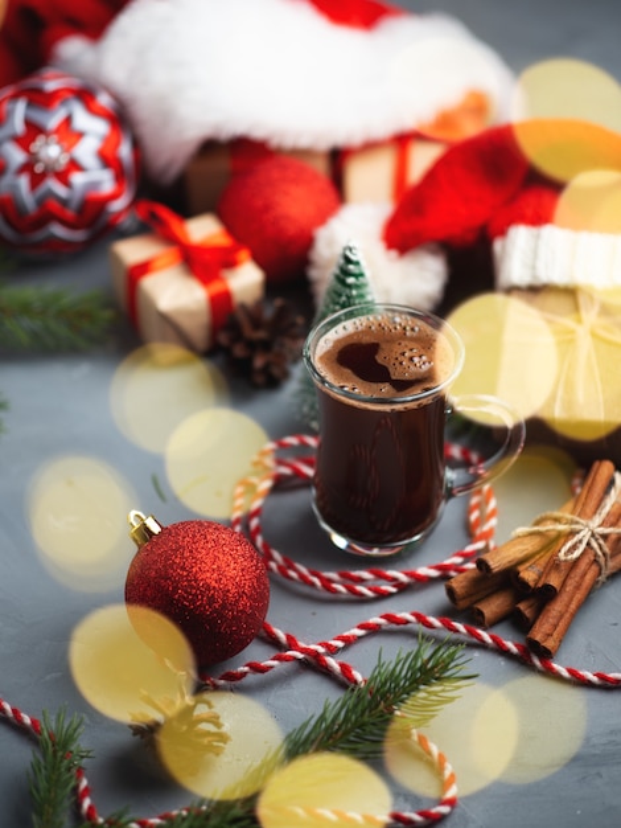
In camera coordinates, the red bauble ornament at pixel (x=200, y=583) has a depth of 67.4cm.
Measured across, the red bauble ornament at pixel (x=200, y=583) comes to 6.5cm.
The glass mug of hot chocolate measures 9.9cm across.
